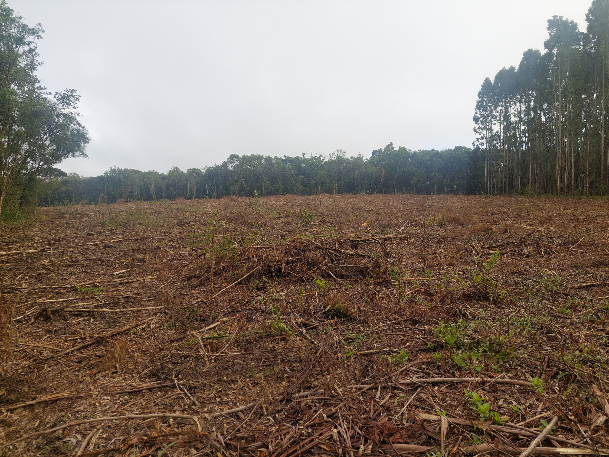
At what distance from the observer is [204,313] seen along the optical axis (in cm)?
312

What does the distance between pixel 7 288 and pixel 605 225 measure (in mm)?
11635

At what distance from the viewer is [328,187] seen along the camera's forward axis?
113 feet

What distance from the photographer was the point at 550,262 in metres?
4.39

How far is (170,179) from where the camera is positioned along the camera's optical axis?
36500 millimetres

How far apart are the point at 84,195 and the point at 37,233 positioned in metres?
42.7

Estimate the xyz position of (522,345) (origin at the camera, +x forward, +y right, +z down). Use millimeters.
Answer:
(2256, 1759, 941)

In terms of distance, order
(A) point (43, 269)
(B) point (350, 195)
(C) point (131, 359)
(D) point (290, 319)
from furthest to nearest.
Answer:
1. (B) point (350, 195)
2. (A) point (43, 269)
3. (D) point (290, 319)
4. (C) point (131, 359)

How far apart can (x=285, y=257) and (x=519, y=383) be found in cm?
307

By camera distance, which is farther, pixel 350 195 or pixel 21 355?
pixel 350 195

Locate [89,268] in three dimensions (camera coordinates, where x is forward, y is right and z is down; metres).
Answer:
(4.81, -3.71, 0.69)

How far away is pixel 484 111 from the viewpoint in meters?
29.1

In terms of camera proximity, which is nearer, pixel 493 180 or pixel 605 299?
pixel 605 299

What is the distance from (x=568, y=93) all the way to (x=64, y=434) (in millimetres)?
28865

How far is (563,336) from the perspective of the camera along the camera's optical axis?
2314 millimetres

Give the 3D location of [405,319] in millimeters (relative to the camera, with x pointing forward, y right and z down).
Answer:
(2787, 1009, 903)

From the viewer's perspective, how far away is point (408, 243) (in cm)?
609

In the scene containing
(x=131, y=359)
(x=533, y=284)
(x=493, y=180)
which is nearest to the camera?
(x=131, y=359)

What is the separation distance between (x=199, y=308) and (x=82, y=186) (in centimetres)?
5128

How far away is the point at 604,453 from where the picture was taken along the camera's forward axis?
132 centimetres

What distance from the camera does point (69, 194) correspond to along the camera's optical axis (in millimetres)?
39969

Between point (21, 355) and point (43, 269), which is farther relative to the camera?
point (43, 269)

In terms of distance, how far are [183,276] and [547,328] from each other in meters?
4.40
